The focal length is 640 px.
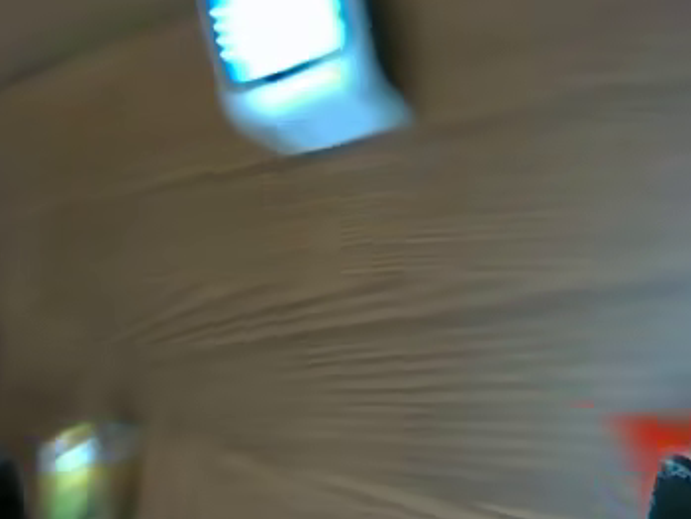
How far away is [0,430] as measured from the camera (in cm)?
65.0

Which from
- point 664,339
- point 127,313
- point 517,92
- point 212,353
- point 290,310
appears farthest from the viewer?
point 127,313

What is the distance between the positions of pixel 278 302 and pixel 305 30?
182 mm

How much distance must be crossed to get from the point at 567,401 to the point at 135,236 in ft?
1.306

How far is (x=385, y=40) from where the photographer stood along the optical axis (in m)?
0.440

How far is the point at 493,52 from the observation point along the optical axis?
38.5 centimetres

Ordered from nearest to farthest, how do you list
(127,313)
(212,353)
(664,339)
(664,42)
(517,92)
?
(664,339) < (664,42) < (517,92) < (212,353) < (127,313)

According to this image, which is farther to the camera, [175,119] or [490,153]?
[175,119]

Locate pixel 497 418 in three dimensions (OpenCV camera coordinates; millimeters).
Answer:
(81, 84, 341)

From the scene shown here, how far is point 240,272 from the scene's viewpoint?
480mm

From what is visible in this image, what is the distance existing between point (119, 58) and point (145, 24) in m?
0.045

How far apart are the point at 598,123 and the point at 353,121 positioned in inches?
5.85

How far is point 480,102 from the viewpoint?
0.385 meters

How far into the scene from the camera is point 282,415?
430 mm

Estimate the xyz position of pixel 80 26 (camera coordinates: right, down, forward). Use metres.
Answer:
(-0.286, -0.251, 0.683)

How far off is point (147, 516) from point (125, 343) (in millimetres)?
142

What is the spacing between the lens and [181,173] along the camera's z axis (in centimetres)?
54.8

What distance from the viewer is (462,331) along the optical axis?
0.363 metres

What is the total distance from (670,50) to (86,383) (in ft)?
1.698

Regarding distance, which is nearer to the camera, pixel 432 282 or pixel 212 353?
pixel 432 282

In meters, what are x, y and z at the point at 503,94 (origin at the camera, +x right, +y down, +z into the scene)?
(0.093, -0.097, 0.376)

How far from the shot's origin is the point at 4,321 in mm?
689

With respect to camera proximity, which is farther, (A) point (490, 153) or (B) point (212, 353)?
(B) point (212, 353)
